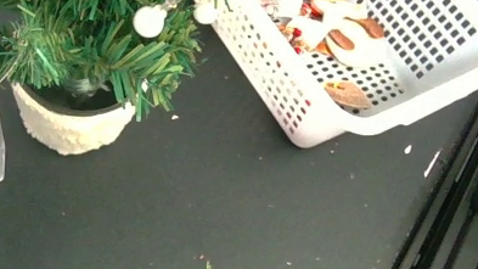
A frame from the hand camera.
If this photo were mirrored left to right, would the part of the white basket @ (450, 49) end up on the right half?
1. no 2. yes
1
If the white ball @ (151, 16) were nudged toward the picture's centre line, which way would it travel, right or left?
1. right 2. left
1
